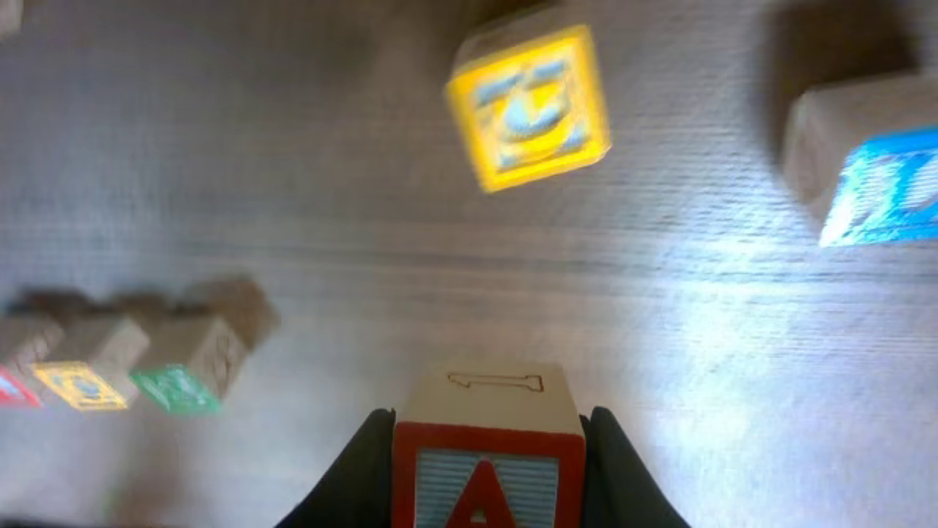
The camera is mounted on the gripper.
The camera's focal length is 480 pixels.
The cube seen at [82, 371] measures 45 mm across.
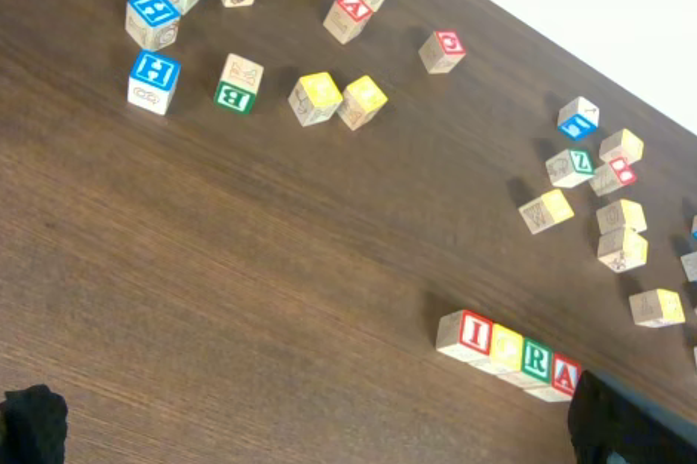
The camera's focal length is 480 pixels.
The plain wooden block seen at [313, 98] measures 41 mm across.
